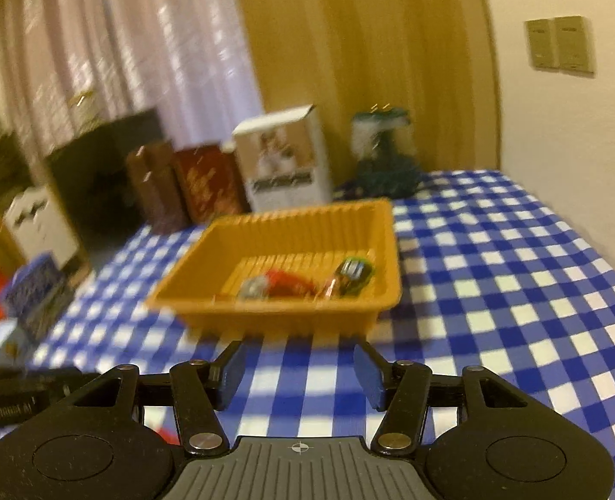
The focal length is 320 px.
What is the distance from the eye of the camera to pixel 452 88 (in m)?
0.57

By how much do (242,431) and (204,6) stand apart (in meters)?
1.66

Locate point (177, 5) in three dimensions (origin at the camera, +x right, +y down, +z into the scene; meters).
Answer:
(-0.612, -1.198, 1.130)

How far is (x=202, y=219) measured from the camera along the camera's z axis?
2.122 feet

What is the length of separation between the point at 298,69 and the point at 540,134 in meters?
0.48

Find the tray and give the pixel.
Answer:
[282, 318]

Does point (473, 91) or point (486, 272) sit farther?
point (473, 91)

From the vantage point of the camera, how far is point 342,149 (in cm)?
65.4

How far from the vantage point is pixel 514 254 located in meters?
0.38

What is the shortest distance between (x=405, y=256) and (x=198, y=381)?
1.257 feet

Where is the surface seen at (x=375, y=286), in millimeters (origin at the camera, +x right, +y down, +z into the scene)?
(81, 42, 375)

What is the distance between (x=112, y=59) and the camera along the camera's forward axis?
48.11 inches

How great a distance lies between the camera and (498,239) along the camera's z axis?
415 mm

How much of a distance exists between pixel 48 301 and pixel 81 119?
0.57 metres

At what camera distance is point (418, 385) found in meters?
0.08

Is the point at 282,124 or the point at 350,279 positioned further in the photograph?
the point at 282,124

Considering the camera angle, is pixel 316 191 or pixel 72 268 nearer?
pixel 316 191

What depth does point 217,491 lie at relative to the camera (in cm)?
4.0
